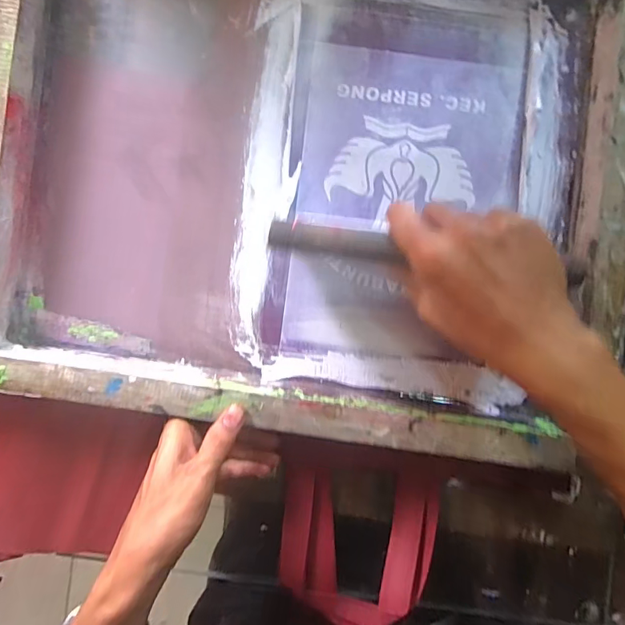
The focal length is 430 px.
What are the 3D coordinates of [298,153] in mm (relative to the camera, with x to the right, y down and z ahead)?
(-13, -150, 382)

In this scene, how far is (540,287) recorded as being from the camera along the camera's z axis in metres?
0.26

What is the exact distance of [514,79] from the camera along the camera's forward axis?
36.2 centimetres

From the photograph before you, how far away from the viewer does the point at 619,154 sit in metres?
0.34

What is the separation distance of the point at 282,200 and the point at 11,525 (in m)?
0.38

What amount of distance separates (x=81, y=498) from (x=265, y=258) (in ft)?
0.89

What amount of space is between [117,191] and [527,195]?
375 millimetres

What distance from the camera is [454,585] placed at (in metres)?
0.46

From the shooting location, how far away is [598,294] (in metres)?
0.36

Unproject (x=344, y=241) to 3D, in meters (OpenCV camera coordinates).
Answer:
(0.022, -0.050, 0.287)

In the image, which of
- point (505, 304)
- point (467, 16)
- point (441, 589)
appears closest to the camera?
point (505, 304)

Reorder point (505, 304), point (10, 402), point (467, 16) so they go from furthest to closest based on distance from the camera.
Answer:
point (10, 402) > point (467, 16) > point (505, 304)

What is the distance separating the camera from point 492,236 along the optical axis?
0.827 ft

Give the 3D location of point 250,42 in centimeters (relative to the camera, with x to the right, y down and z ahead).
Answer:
(-5.7, -25.1, 36.3)

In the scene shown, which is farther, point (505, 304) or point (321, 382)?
point (321, 382)

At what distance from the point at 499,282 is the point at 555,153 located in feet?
0.68

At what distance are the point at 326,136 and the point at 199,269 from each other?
6.70 inches

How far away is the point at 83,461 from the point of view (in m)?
0.42

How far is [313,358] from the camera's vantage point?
410 mm

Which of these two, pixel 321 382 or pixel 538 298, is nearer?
pixel 538 298

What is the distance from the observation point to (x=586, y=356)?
0.26 meters

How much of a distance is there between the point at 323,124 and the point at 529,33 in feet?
0.68
